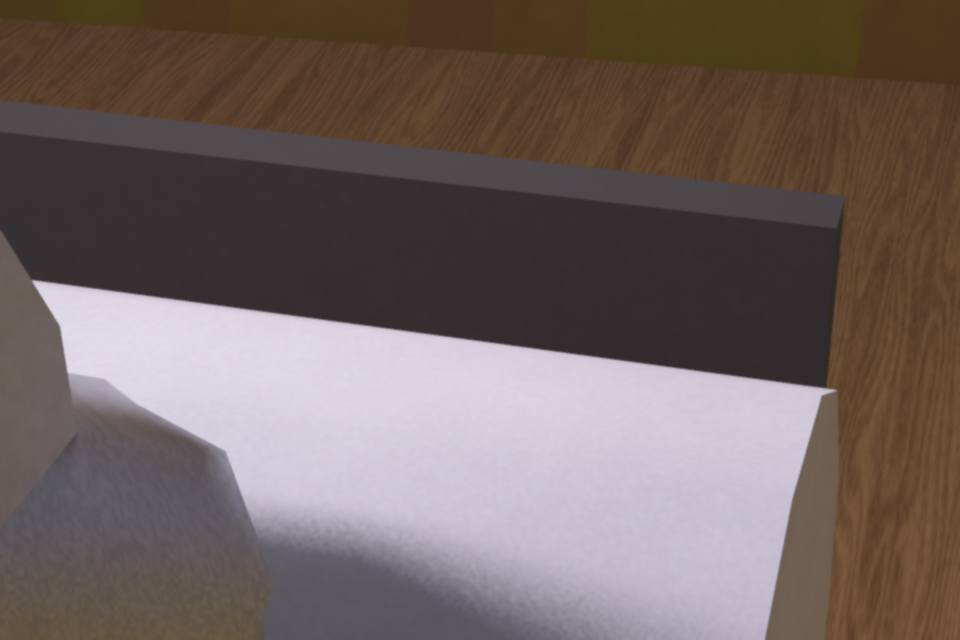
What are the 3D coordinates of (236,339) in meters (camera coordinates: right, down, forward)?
(-0.027, 0.002, 0.302)

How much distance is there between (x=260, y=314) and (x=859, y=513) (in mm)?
2313

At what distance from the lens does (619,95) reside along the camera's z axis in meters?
3.58

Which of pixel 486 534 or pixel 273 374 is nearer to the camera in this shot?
pixel 486 534

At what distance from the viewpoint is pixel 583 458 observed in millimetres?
280

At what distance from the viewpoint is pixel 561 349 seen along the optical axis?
65.8cm

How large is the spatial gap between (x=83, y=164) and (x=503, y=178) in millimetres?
105

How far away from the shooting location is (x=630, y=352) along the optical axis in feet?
2.15

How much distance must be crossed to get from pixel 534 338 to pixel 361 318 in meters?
0.04

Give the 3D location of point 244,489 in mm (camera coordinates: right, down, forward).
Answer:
(-25, 18, 280)

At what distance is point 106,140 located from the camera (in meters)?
0.66

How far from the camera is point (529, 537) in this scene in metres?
0.27

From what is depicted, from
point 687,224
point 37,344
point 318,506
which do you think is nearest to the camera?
point 37,344

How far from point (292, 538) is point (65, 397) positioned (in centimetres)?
2.8

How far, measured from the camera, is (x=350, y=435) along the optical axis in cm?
28.3

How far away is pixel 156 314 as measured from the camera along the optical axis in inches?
12.11

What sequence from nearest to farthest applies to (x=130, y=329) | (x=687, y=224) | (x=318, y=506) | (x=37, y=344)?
1. (x=37, y=344)
2. (x=318, y=506)
3. (x=130, y=329)
4. (x=687, y=224)

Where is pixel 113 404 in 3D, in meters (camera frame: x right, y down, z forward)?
(-0.039, 0.009, 0.285)

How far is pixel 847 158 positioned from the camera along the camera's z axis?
11.169ft

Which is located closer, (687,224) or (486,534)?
(486,534)

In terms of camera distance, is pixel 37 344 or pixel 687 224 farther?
pixel 687 224

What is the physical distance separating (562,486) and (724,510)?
0.056ft

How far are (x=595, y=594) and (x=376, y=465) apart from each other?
0.03 m
